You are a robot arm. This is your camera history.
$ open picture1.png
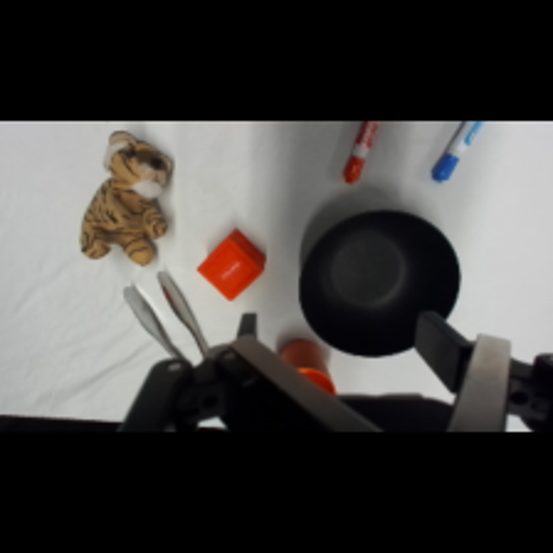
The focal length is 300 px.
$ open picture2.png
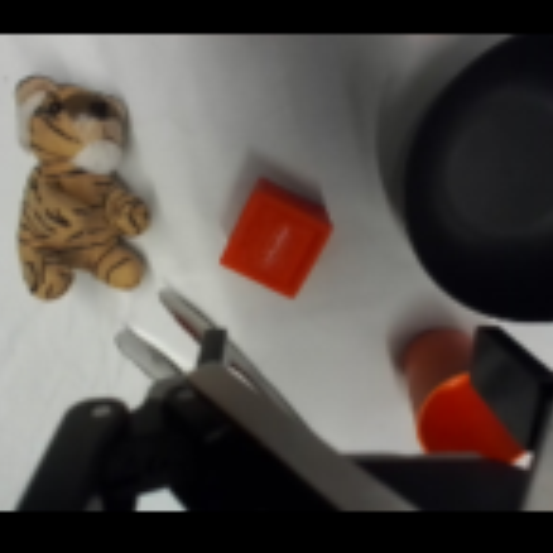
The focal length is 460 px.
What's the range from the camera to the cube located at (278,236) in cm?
30.0 cm
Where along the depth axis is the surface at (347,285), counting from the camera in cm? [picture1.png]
39.9 cm
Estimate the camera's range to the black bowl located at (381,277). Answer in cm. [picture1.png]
39.2 cm
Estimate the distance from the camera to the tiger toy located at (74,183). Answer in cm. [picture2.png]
29.9 cm
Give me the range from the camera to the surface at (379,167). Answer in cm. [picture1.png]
35.0 cm
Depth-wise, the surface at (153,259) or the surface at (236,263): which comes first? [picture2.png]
the surface at (236,263)
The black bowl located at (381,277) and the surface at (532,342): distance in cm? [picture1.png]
23.7 cm
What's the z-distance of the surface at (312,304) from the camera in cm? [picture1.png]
37.1 cm
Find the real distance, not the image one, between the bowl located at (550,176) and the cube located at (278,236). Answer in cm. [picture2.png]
19.7 cm
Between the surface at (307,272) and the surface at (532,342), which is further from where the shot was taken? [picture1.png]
the surface at (532,342)
